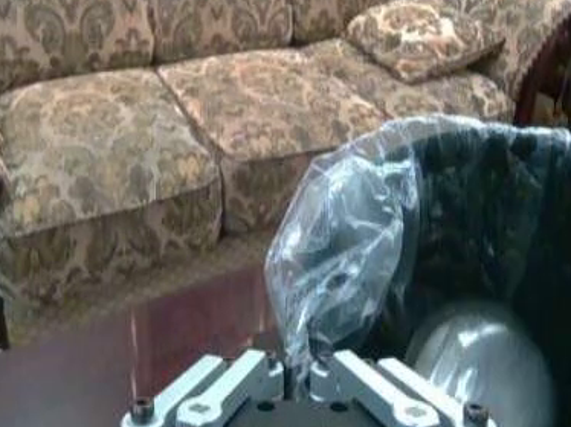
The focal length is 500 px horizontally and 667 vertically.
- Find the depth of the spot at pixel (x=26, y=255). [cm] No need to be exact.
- Close to 103 cm.
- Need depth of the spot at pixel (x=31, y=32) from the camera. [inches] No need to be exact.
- Around 55 in.
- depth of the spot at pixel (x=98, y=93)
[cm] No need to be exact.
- Roughly 139 cm.
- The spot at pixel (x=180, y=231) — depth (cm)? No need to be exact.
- 119 cm, roughly.
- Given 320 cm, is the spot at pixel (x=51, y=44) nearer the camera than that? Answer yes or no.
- Yes
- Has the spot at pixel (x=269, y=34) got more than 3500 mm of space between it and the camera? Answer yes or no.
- No
